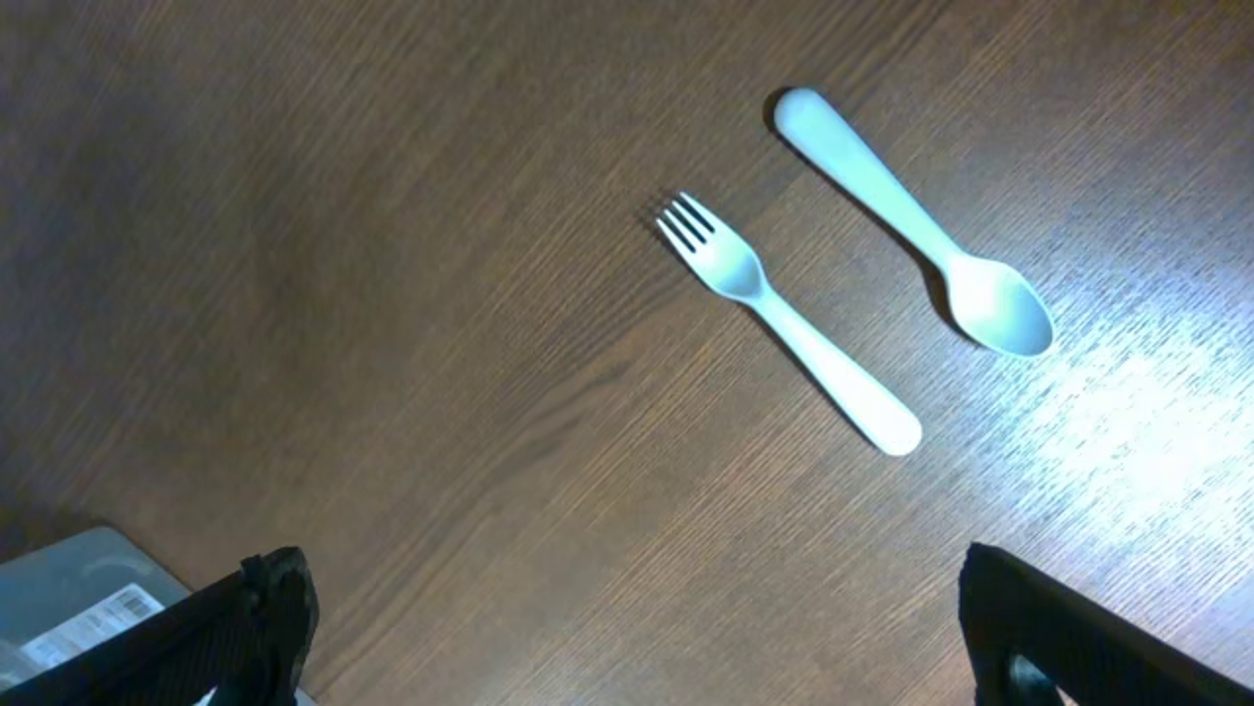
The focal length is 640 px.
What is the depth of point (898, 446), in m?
0.30
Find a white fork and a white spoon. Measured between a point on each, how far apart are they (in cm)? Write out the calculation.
White fork: pixel (712, 248), depth ≈ 29.1 cm
White spoon: pixel (1000, 312), depth ≈ 28.3 cm
Offset in the image plane ≈ 13.2 cm
Depth offset = 29.1 − 28.3 = 0.8 cm
Straight-line distance = √(offset in the image plane² + depth offset²) = √(13.2² + 0.8²) = 13.2 cm
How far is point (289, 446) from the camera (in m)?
0.33
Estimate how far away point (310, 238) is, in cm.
31.1
